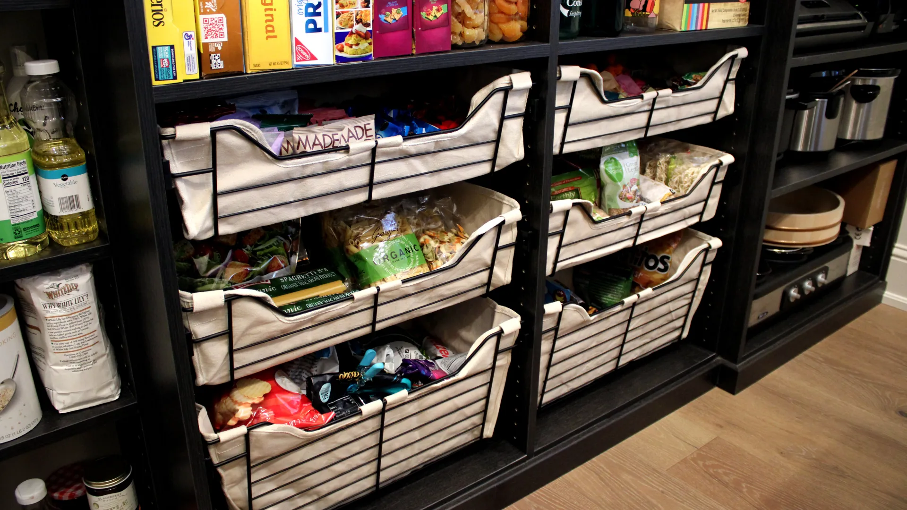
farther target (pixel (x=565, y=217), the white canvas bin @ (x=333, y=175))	pixel (x=565, y=217)
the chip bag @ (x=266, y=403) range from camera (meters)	1.6
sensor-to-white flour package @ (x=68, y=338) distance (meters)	1.6
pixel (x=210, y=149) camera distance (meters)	1.4
